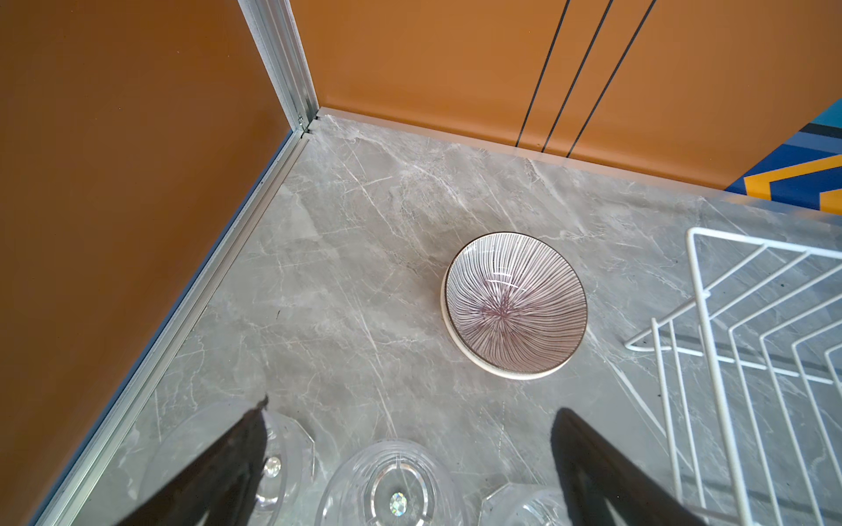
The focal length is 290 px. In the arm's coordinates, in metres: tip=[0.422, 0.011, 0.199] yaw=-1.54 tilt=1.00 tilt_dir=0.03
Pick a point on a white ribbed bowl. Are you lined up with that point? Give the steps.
White ribbed bowl: at (514, 303)
Where the gripper would land if lowered straight down: (408, 437)
Error right in the picture ~ 0.104 m
Error up in the picture ~ 0.104 m
Picture right, in the arm's axes = (cos(yaw), sin(yaw)) = (cos(-1.54), sin(-1.54)) = (0.031, -1.000)
Picture up, in the arm's axes = (-sin(yaw), cos(yaw)) = (1.000, 0.031)
Move = error right * picture right + error up * picture up = 0.104 * (0.031, -1.000) + 0.104 * (1.000, 0.031) = (0.107, -0.101) m
Target = tip + move = (0.422, 0.011) + (0.107, -0.101) = (0.529, -0.090) m
Length of the move = sqrt(0.107**2 + (-0.101)**2) = 0.147 m
Lined up (within 0.02 m)? 0.147 >= 0.02, so no
